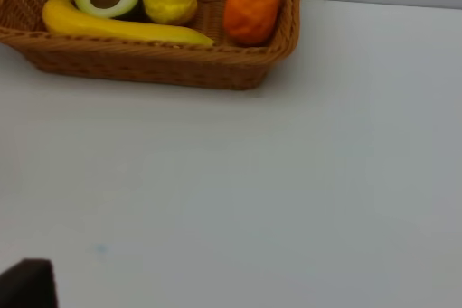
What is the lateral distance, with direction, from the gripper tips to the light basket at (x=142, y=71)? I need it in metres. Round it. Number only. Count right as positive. -0.12
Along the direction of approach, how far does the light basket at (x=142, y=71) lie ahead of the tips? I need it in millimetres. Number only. 424
